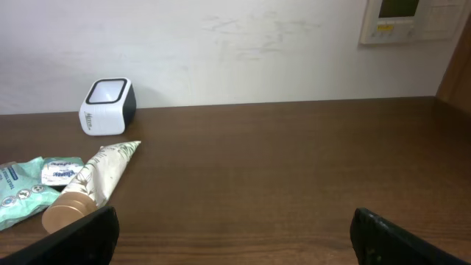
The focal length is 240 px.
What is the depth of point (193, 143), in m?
0.471
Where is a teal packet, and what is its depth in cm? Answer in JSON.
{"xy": [26, 197], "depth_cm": 29.8}
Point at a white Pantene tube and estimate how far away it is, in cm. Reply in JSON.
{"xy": [87, 192], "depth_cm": 30.3}
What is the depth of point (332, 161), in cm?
40.6
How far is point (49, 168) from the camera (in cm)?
32.9
